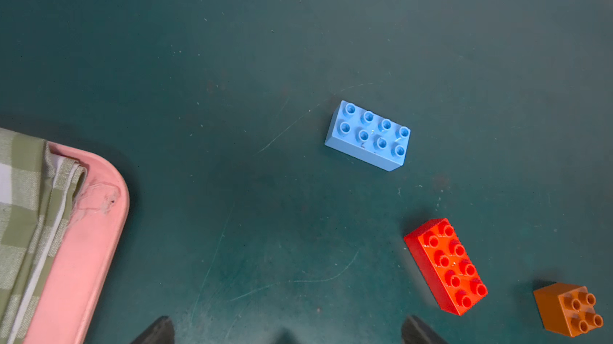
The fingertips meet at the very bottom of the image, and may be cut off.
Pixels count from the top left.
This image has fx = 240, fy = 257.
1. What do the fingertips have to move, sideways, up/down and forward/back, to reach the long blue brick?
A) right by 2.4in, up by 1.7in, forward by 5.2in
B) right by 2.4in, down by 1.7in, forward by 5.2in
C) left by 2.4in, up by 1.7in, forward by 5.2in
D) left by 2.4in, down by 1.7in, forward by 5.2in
A
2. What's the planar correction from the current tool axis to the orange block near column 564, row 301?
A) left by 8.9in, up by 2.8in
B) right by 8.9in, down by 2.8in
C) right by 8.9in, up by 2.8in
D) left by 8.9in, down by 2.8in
B
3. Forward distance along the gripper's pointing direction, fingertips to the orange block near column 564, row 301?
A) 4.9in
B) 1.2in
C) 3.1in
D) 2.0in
C
